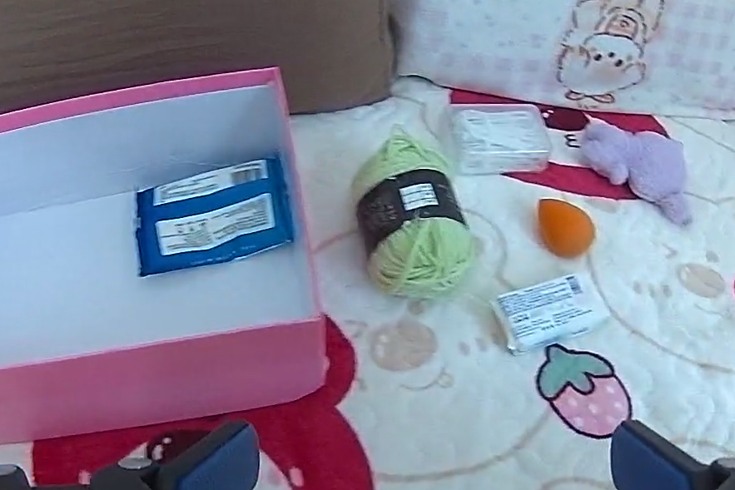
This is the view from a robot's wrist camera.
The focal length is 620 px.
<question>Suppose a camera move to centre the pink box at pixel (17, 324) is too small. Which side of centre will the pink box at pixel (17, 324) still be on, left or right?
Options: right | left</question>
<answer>left</answer>
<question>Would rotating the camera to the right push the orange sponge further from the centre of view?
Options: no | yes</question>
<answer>no</answer>
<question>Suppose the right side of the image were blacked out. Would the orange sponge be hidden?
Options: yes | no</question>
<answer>yes</answer>
